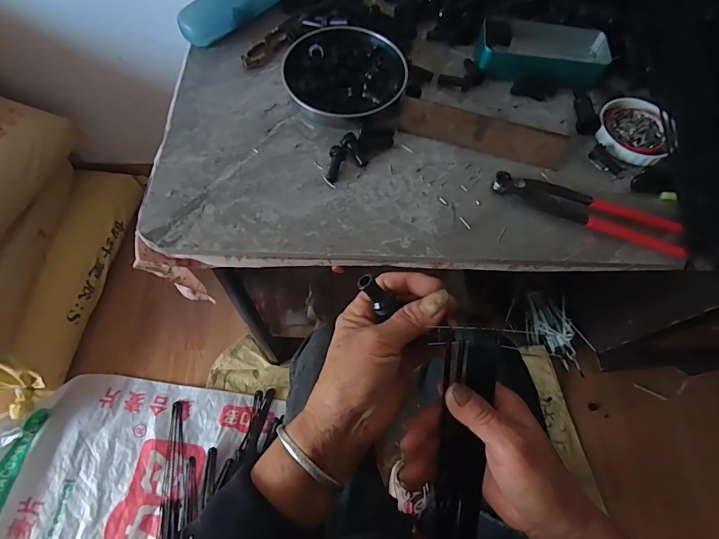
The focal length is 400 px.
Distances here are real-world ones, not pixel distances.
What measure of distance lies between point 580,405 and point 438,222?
973 millimetres

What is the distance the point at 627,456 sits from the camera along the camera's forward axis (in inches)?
42.00

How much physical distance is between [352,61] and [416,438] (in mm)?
416

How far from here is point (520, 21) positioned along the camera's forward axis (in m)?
0.514

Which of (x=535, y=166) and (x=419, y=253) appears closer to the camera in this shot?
(x=419, y=253)

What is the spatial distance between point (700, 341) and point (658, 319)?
1.041ft

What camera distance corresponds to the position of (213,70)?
0.495m

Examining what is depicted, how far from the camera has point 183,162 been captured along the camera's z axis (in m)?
0.427

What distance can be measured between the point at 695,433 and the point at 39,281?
5.720ft

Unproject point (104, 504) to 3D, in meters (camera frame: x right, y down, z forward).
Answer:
(-0.601, 0.554, 0.949)

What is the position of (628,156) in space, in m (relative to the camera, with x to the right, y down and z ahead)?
(0.302, -0.127, 0.453)

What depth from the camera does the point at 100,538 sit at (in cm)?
92.3

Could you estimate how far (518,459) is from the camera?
26.3cm

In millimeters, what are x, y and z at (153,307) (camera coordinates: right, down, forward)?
(-579, 106, 1136)

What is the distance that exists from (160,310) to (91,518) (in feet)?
1.667

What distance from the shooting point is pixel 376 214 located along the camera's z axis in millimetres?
408

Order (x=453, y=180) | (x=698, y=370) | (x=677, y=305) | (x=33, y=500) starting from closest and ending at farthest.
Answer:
1. (x=453, y=180)
2. (x=677, y=305)
3. (x=33, y=500)
4. (x=698, y=370)

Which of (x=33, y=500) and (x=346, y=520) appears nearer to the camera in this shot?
(x=346, y=520)

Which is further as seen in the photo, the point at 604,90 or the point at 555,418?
the point at 555,418

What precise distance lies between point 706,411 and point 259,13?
1.438 metres

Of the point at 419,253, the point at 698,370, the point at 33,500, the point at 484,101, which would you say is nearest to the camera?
the point at 419,253

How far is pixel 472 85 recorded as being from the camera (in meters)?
0.493

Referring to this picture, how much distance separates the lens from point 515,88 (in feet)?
1.630
